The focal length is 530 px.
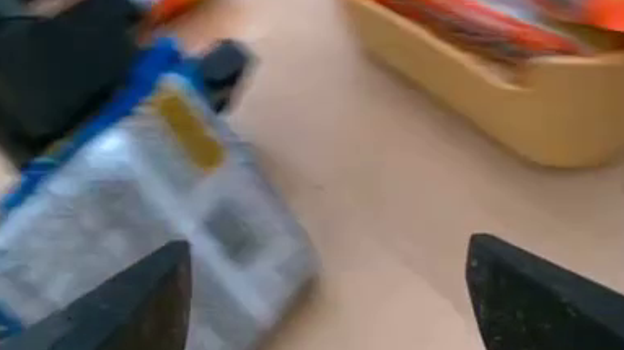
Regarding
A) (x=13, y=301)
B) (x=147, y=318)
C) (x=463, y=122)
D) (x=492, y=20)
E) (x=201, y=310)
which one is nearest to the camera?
(x=147, y=318)

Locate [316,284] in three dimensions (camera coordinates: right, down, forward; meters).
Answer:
(0.002, 0.049, 0.239)

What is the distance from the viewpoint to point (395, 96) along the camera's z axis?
0.305 m

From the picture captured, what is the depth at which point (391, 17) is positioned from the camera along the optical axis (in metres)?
0.266

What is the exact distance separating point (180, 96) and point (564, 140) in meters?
0.160

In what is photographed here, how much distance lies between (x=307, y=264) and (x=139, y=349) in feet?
0.519

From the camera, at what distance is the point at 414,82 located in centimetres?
31.0

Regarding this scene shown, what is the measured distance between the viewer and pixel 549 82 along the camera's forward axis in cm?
20.3

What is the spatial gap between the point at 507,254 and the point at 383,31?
0.210 m

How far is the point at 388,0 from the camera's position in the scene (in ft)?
0.929

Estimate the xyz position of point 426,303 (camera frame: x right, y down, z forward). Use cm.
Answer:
(4.7, 5.4, 22.4)

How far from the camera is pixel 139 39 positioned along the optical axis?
19.2 centimetres

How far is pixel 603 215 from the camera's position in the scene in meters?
0.234

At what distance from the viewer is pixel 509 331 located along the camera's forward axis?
0.301 feet

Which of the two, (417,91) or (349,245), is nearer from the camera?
(349,245)

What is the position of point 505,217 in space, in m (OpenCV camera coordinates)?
(0.087, 0.019, 0.243)

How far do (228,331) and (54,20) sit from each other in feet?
0.417

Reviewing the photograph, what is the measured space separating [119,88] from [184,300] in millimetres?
115

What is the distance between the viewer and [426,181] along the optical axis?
10.39 inches

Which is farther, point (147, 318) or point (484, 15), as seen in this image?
point (484, 15)

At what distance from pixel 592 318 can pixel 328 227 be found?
7.45 inches

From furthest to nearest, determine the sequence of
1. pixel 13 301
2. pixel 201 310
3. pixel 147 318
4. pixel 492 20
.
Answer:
1. pixel 492 20
2. pixel 201 310
3. pixel 13 301
4. pixel 147 318

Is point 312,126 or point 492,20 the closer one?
point 492,20
